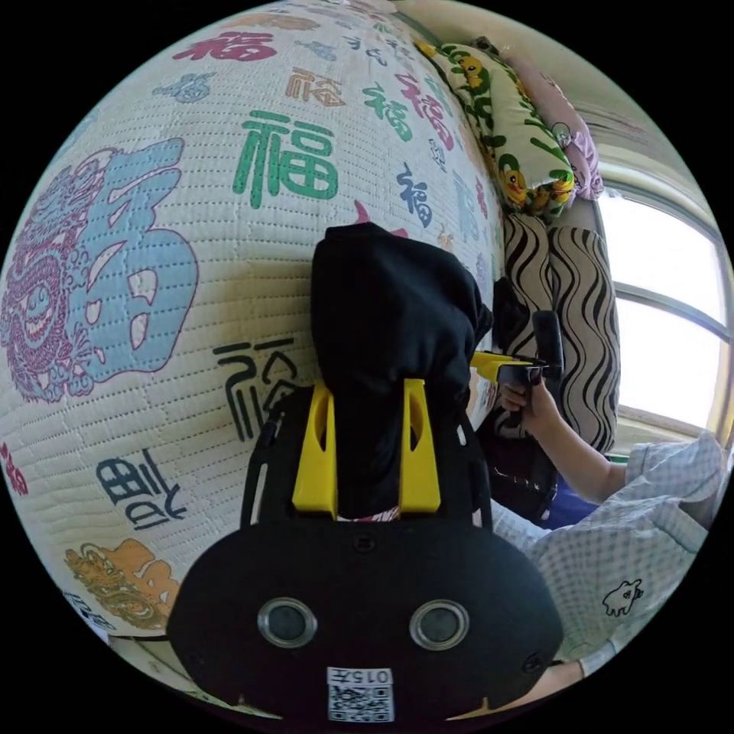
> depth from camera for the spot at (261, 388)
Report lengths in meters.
Approximately 0.162 m.
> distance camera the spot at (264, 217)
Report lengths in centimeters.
Approximately 13.0 cm.
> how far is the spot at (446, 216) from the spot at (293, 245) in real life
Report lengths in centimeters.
Approximately 33.6 cm.
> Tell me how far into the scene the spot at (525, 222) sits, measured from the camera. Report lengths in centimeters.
Approximately 73.6 cm.
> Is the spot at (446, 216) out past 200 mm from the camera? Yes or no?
Yes.
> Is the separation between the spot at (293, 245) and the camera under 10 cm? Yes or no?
No.
